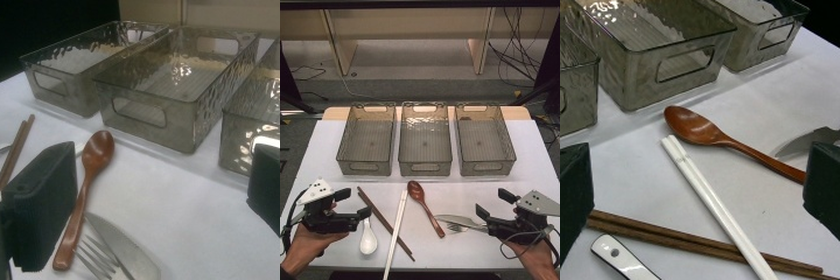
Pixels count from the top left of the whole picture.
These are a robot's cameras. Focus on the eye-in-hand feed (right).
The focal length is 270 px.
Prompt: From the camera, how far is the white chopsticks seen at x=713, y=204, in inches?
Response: Somewhere near 9.7in.

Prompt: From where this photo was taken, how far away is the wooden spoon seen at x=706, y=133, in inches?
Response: Close to 11.4in.

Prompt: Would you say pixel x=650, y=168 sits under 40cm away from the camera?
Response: yes

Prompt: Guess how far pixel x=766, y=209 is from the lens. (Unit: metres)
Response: About 0.259m from the camera.

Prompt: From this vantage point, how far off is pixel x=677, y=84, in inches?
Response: That's 12.4in.

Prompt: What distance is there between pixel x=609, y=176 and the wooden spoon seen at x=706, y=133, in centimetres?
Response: Best guess: 11.1cm.

